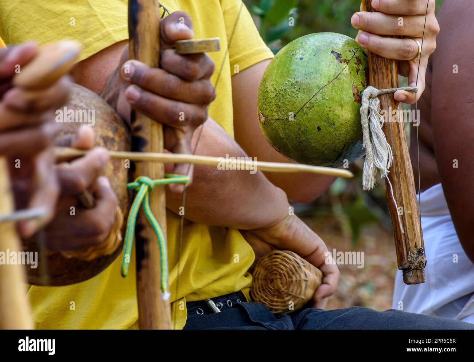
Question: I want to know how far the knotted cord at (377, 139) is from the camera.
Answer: Looks like 755 millimeters.

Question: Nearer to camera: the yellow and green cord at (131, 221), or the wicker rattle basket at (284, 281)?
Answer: Pretty sure it's the yellow and green cord.

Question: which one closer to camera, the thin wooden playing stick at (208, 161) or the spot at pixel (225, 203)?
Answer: That would be the thin wooden playing stick at (208, 161).

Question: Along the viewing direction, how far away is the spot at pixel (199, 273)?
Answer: It's 822 millimeters away.

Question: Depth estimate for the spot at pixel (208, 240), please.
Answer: Its depth is about 852 millimeters.

